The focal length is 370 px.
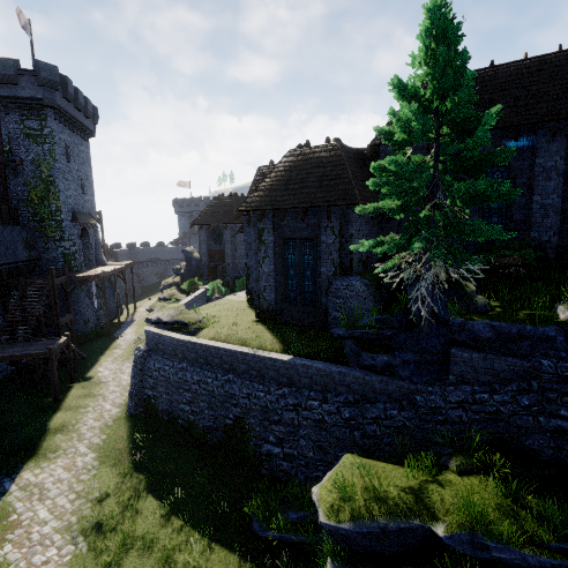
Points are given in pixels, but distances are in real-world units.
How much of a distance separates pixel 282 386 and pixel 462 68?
38.4ft

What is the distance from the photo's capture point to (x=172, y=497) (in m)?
13.9

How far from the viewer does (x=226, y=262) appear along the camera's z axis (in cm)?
4190

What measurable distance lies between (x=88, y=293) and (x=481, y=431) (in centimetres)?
3674

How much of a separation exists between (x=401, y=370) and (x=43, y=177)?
112 feet

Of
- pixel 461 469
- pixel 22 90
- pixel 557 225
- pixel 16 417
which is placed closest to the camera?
pixel 461 469

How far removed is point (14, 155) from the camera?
107 feet

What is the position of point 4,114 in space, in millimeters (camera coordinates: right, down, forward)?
(-22570, -13726, 32006)

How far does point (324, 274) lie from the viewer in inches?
690

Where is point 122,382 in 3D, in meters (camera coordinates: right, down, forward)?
(-10.13, 6.29, 24.26)

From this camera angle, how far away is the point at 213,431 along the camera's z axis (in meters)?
15.8

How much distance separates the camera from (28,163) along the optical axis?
32700 millimetres

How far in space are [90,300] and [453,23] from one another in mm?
37071

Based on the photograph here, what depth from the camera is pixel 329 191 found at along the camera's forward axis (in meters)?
17.0

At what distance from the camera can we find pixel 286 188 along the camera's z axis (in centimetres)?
1861

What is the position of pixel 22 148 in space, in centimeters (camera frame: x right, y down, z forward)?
(-2150, -1123, 3250)

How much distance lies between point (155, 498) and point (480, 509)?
11472mm

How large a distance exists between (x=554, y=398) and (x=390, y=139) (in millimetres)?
8481

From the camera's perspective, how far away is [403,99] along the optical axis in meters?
10.9

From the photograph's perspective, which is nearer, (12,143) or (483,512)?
(483,512)

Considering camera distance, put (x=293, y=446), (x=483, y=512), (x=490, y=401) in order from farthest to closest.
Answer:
(x=293, y=446) → (x=490, y=401) → (x=483, y=512)

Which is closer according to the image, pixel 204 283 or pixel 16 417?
pixel 16 417

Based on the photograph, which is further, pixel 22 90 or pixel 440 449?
pixel 22 90
